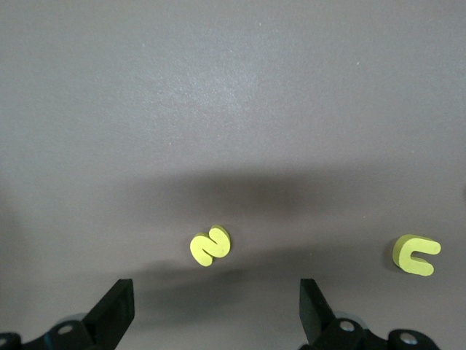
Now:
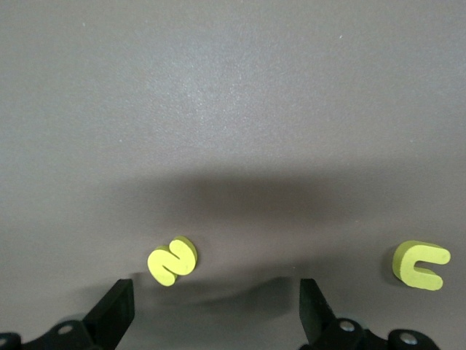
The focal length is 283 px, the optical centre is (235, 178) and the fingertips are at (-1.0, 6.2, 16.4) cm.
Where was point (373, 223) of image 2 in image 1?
[377, 218]
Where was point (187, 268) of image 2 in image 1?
[223, 251]
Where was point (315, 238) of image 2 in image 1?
[328, 230]
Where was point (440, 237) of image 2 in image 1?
[433, 231]
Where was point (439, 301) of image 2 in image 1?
[430, 285]
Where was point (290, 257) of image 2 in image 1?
[307, 245]
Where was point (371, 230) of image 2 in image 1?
[376, 224]
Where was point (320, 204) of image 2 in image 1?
[329, 200]
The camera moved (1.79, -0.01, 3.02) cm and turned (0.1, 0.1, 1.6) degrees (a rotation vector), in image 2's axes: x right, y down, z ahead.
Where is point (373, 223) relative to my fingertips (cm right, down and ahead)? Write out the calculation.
Match in image 1: (377, 218)
Lens distortion: small
Corrected for the turn = (377, 218) rotated by (-0.1, -0.1, -1.6) degrees = (377, 214)
Shift in y = 214 - 223 = -9 px, too small to triangulate
Depth by eye ≈ 14.8 cm
Right of the camera = (x - centre x) · depth / focal length = (373 - 235) · 14.8 / 283 = 7.2 cm
Down from the camera = (y - centre y) · depth / focal length = (223 - 178) · 14.8 / 283 = 2.4 cm
Offset = (right, down, depth) - fingertips = (7.2, 2.4, 14.8) - (-1.0, 6.2, 16.4) = (8.2, -3.8, -1.6) cm
Would closing now pinch that exact spot? no
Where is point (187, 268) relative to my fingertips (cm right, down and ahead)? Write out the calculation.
Match in image 1: (223, 251)
Lens distortion: small
Corrected for the turn = (223, 251) rotated by (-0.1, -0.1, -1.6) degrees = (225, 252)
Shift in x = 225 - 187 = 38 px
Pixels from centre = 225 - 235 = -10 px
Depth = (focal length · move right - pixels from centre · move ahead) / shift = (283 · 1.79 - (-10) · 3.02) / 38 = (506.57 - (-30.2)) / 38 = 536.77 / 38 = 14.1 cm
Right of the camera = (x - centre x) · depth / focal length = (187 - 235) · 14.1 / 283 = -2.4 cm
Down from the camera = (y - centre y) · depth / focal length = (268 - 178) · 14.1 / 283 = 4.5 cm
Offset = (right, down, depth) - fingertips = (-2.4, 4.5, 14.1) - (-1.0, 6.2, 16.4) = (-1.4, -1.7, -2.3) cm
Would closing now pinch that exact spot? no
